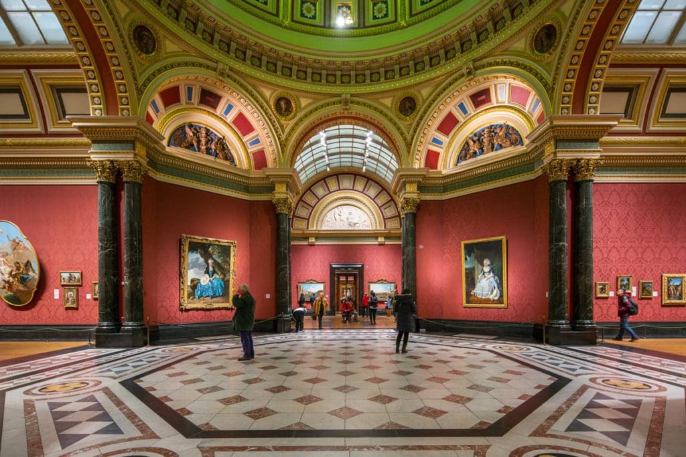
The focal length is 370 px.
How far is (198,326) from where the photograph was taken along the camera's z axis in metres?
13.7

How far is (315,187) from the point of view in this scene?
2975cm

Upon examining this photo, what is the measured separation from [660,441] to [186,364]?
28.1 ft

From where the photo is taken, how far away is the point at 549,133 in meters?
11.7

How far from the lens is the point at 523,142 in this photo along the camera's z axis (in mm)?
13836

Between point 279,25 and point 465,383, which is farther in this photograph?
point 279,25

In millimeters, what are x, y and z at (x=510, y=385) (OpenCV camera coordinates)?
(3061, 2883, 6742)

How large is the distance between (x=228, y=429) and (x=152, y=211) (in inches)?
391

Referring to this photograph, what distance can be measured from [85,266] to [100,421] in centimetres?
954

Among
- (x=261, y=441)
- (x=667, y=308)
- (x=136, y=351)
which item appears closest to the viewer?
(x=261, y=441)

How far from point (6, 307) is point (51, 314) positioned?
5.12 feet

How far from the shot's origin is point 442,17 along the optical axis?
47.9ft

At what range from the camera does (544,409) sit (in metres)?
5.44

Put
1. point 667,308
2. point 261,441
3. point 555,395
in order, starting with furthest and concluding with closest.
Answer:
1. point 667,308
2. point 555,395
3. point 261,441

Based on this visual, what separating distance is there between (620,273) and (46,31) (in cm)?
2039

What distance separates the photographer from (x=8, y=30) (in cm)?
1137

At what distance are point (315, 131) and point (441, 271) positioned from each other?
8.48m

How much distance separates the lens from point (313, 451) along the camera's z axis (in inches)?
162

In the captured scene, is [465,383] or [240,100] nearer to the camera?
[465,383]

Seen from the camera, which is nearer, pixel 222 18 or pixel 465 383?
pixel 465 383

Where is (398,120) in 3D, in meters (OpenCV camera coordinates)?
(2.48, -4.86, 16.50)

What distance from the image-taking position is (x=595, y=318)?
494 inches

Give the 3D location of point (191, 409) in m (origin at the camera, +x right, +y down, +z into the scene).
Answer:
(-2.23, 2.68, 5.44)
